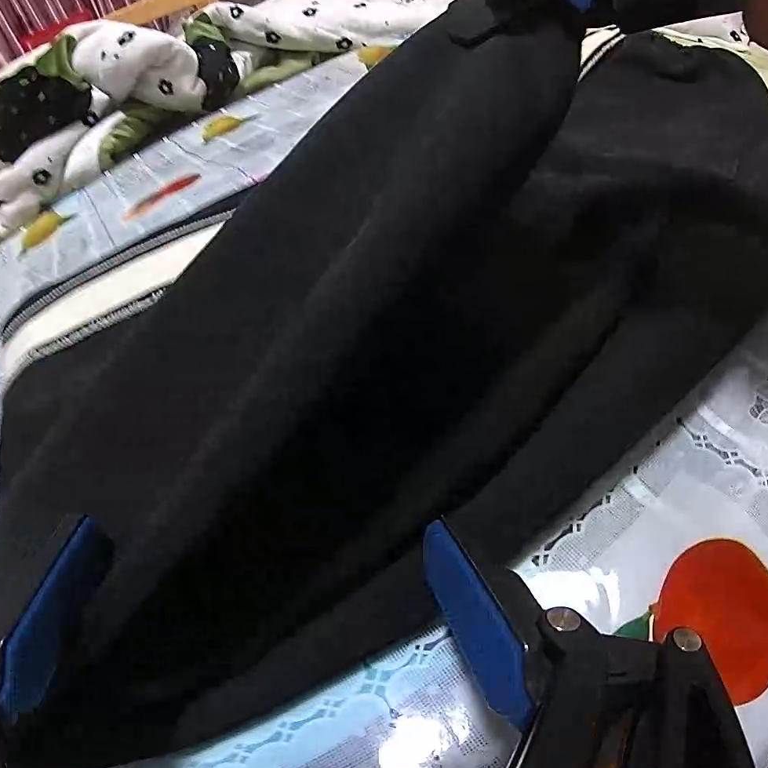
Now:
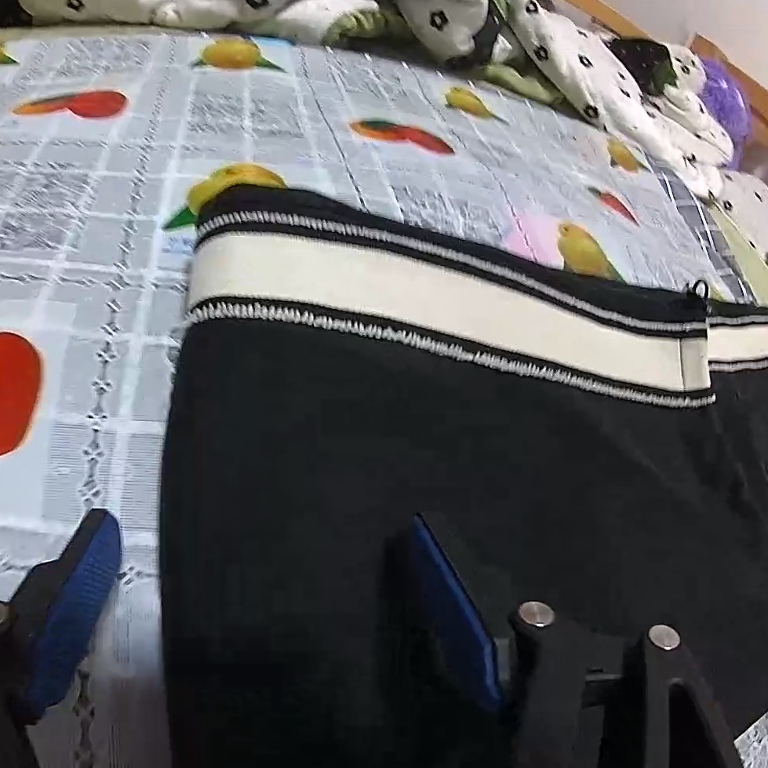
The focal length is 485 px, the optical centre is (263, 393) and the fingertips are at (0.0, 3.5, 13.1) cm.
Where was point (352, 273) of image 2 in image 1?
[81, 301]
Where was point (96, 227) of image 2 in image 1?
out of view
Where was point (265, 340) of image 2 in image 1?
[35, 382]
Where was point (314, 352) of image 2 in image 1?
[63, 370]
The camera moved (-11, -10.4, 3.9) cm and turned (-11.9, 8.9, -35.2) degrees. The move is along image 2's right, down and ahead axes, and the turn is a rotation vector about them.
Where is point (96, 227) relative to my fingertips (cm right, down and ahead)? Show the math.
Same point in image 1: out of view, so can't triangulate
Estimated depth ≈ 20.9 cm
Right of the camera ≈ -7.8 cm
Down from the camera ≈ -7.8 cm
From the fingertips = (right, down, depth) - fingertips = (-7.8, -7.8, 20.9) - (0.0, 3.5, 13.1) = (-7.8, -11.3, 7.8) cm
Between the fingers? no
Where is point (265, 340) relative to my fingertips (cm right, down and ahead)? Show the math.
Same point in image 1: (35, 382)
Lens distortion: too large to triangulate
Estimated depth ≈ 14.8 cm
Right of the camera = (x - centre x) × depth / focal length = (265 - 263) × 14.8 / 485 = 0.1 cm
Down from the camera = (y - centre y) × depth / focal length = (340 - 393) × 14.8 / 485 = -1.6 cm
From the fingertips = (right, down, depth) - fingertips = (0.1, -1.6, 14.8) - (0.0, 3.5, 13.1) = (0.1, -5.1, 1.7) cm
Between the fingers? no
